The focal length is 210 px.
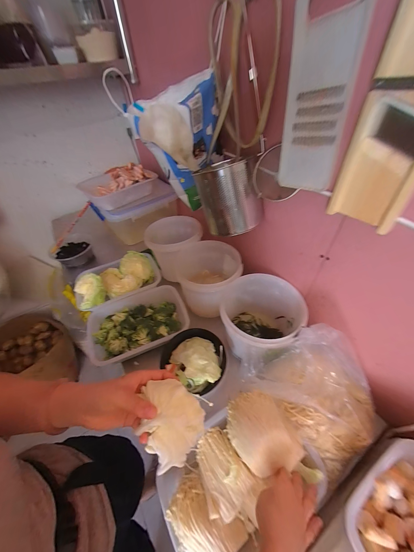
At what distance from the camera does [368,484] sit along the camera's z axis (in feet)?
1.091

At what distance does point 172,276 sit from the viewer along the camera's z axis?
83.2 centimetres

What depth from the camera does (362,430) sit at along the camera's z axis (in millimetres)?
436

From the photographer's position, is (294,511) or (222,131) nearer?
(294,511)

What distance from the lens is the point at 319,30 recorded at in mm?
295

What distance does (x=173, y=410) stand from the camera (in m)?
0.287

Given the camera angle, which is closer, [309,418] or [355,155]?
[355,155]

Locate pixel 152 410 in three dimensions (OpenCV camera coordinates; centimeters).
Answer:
(-7.3, 18.1, 28.2)

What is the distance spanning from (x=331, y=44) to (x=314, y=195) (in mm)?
201

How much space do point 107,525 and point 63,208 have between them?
1.379 metres

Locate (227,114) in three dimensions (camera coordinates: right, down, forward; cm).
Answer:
(4.5, -35.1, 45.7)

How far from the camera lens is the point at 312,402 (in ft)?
1.471

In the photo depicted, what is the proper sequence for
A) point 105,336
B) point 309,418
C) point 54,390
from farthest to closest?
point 105,336
point 309,418
point 54,390

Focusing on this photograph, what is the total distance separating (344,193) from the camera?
346 millimetres

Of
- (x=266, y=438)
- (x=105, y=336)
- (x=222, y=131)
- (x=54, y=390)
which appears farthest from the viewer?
(x=105, y=336)

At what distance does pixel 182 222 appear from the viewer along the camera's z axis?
0.875 metres

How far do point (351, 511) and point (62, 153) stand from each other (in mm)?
1597

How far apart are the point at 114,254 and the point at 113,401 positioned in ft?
2.524

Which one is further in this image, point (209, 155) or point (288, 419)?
point (209, 155)

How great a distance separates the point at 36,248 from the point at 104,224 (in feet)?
1.785

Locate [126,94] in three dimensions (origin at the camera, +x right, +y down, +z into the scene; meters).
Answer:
(-0.391, -0.879, 1.016)

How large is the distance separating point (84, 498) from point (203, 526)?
0.201 m

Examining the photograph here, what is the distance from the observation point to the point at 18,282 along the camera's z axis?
4.386 ft
